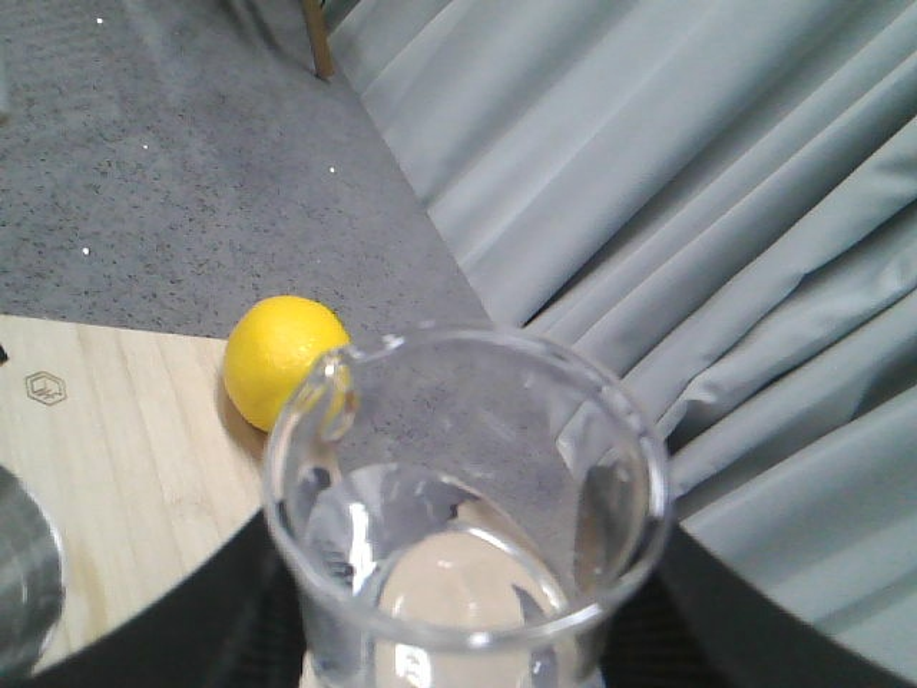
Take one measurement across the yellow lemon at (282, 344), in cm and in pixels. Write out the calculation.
True size ≈ 6.7 cm
Edge pixels: (232, 402), (320, 302)
Apparent size = √((320 − 232)² + (402 − 302)²) = 133 px
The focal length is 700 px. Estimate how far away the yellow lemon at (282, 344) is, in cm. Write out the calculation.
Distance from the camera = focal length × true size ÷ apparent size = 700 × 6.7 ÷ 133 = 35.3 cm
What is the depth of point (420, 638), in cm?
7.2
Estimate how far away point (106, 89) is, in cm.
51.0
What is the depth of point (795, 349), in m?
0.54
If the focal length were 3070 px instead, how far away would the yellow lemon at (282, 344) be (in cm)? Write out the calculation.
Distance from the camera = focal length × true size ÷ apparent size = 3070 × 6.7 ÷ 133 = 154.7 cm
